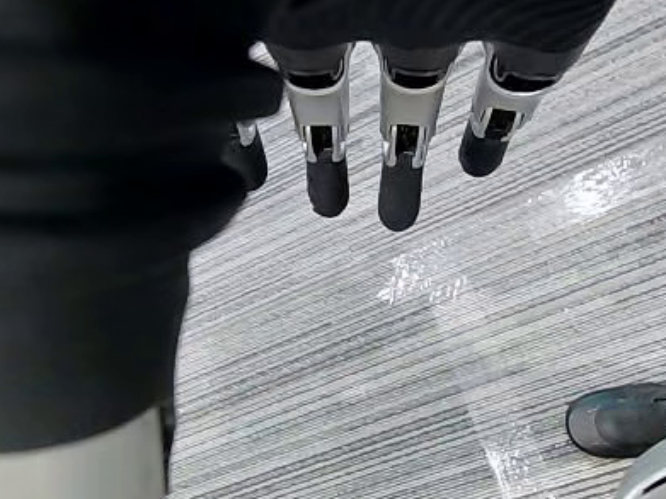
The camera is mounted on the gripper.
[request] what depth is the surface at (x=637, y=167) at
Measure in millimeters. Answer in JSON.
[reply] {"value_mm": 505}
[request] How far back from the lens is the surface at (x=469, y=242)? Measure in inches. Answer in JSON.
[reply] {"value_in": 22.1}
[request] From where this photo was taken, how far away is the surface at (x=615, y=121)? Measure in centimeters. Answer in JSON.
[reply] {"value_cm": 51.8}
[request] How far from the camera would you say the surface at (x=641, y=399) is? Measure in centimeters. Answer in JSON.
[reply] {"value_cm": 42.5}
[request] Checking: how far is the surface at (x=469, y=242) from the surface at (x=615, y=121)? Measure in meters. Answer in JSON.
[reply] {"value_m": 0.196}
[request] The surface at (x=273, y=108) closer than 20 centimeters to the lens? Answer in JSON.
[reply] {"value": true}
